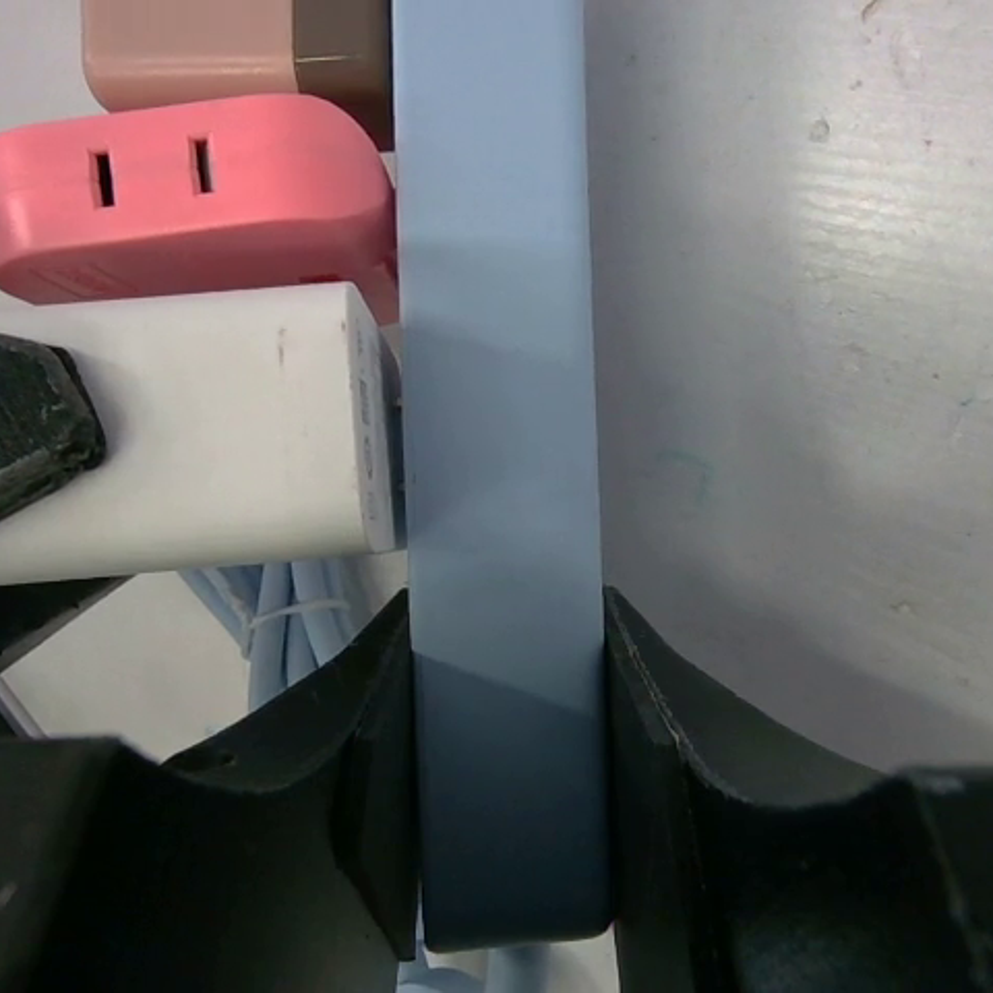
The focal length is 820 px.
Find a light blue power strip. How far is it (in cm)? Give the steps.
Pixel: (491, 73)
Endpoints: (405, 475), (596, 468)
Apparent size = √((596 − 405)² + (475 − 468)²) = 191 px
Real size ≈ 2.5 cm
Distance from the camera = focal length × real size / apparent size = 820 × 2.5 / 191 = 10.7 cm
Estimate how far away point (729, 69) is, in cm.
14.1
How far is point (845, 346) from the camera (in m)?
0.133
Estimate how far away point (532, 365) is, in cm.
10.8
